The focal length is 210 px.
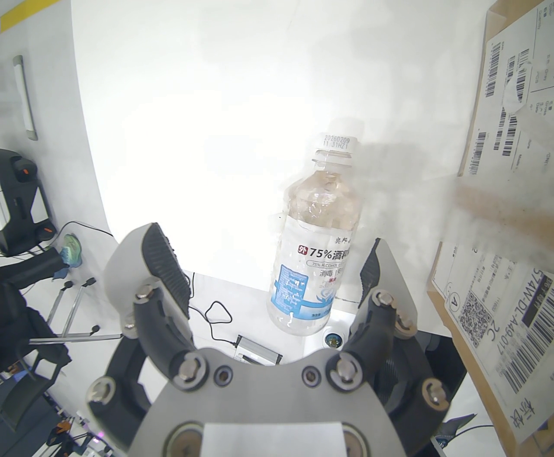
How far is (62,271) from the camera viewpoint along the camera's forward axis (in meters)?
1.553

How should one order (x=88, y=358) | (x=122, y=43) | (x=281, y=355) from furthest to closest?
(x=88, y=358)
(x=281, y=355)
(x=122, y=43)

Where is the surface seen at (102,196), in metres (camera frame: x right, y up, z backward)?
(-0.252, 0.051, -0.302)

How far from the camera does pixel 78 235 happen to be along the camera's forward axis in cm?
138.3

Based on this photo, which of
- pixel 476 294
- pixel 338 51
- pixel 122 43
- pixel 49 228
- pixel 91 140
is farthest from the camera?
pixel 49 228

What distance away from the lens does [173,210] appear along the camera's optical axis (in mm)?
270

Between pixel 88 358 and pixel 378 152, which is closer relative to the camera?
pixel 378 152

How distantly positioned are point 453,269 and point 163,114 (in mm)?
315

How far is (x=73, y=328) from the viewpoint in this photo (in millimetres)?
1968

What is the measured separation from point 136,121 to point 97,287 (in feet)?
6.142

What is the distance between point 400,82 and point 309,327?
218mm

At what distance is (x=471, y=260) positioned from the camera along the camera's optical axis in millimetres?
136

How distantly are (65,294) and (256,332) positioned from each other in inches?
72.91

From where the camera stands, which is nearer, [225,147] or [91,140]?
[225,147]

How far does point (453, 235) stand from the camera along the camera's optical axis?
165 millimetres

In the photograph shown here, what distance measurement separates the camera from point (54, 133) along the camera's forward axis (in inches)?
44.05

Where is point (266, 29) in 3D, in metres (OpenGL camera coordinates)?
(-0.003, 0.170, -0.165)

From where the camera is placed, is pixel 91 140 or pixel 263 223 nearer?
pixel 263 223

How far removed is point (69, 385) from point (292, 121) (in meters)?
4.807

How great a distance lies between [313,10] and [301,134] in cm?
9.3

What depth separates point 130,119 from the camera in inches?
9.32

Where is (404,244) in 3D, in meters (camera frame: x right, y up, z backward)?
(0.130, -0.014, -0.197)

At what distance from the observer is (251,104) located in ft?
0.631
